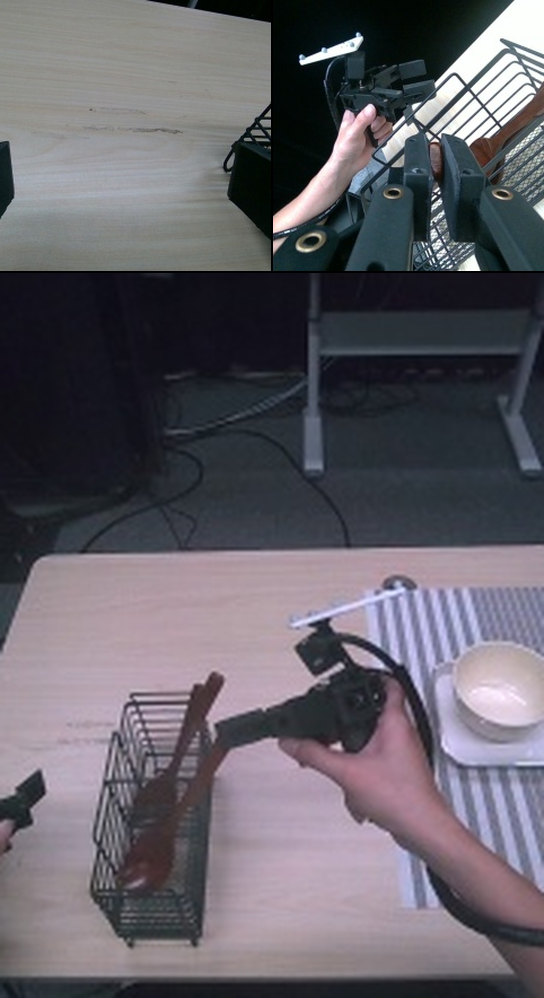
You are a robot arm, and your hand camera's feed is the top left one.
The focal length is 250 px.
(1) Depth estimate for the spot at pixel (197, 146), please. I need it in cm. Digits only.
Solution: 24.8
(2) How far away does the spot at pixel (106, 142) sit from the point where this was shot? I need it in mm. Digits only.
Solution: 217
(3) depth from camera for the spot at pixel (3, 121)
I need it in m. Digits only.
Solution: 0.198
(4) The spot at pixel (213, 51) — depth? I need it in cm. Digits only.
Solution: 40.4
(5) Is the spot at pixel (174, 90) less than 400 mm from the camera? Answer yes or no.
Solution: Yes
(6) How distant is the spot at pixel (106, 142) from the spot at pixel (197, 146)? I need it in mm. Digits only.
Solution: 91
